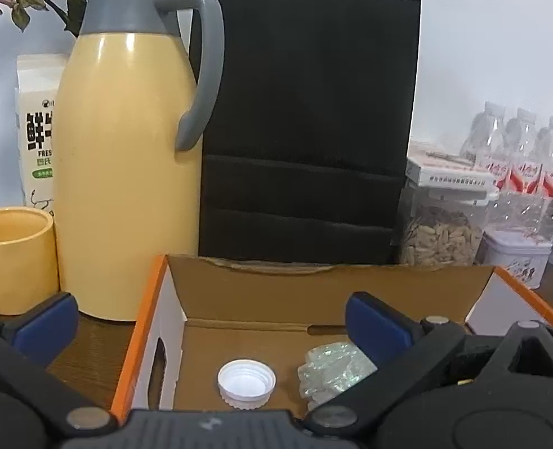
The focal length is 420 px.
I'd like to know which is nearer the camera: the black paper bag at (306, 120) or the white bottle cap at (246, 382). Tell me briefly.
Closer: the white bottle cap
Give me the direct distance from the white bottle cap at (246, 382) to the open cardboard box at (328, 289). Tell me briefly.
~118 millimeters
What's the straight distance from the point at (470, 348) over to the milk carton at (38, 131)? Tell me briefly.
About 426 millimeters.
What's the distance from my viewpoint to the yellow mug at (4, 261)? Answer in a sentence.
It's roughly 310 millimeters from the lens.
